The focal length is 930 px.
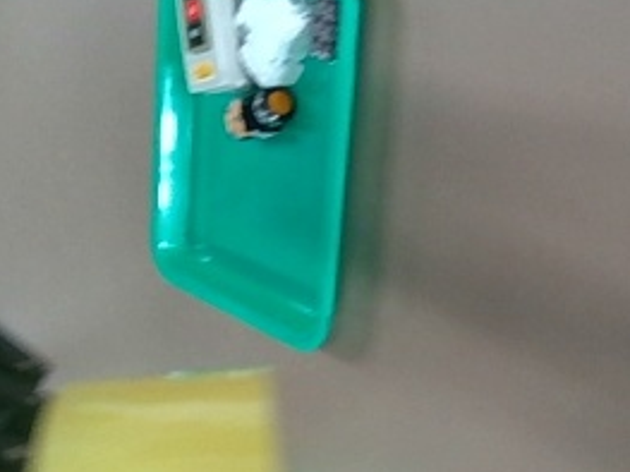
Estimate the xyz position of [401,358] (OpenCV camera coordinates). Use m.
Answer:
(0.073, 0.103, 0.778)

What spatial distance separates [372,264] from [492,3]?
243 millimetres

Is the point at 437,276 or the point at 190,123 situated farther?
the point at 190,123

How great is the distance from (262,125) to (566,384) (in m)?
0.345

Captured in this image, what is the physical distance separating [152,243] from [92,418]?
2.509 feet

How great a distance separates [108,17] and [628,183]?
0.642 metres

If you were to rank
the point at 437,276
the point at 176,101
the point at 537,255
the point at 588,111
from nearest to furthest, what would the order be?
the point at 588,111 → the point at 537,255 → the point at 437,276 → the point at 176,101

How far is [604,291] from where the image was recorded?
2.043ft

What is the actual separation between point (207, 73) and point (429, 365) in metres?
0.321

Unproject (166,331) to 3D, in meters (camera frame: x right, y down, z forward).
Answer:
(-0.163, 0.106, 1.042)

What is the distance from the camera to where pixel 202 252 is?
3.120 feet

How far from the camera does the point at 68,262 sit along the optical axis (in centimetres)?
118.8

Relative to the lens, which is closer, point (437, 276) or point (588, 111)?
point (588, 111)

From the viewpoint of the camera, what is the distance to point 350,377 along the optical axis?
82.8 centimetres

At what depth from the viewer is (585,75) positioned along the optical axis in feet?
1.997

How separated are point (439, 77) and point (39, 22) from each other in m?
0.630

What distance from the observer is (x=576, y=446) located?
2.162 ft

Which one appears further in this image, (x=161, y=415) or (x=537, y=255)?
(x=537, y=255)

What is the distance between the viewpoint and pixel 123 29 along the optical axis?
1.012 meters

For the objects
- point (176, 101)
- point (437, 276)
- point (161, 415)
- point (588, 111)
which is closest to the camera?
point (161, 415)

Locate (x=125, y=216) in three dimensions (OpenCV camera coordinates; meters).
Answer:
(-0.212, -0.022, 1.068)

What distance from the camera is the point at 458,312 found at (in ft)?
2.369

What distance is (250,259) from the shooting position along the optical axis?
0.900 m
